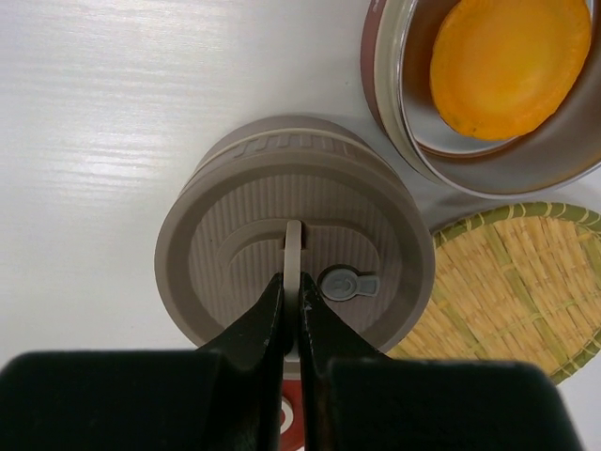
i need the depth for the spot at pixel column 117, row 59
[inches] 6.5in
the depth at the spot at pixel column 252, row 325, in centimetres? 9.0cm
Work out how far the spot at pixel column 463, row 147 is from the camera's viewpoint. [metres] 0.184m
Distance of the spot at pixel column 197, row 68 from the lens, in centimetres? 16.9cm
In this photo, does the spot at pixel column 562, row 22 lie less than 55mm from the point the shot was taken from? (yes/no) no
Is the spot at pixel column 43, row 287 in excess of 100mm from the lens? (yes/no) yes
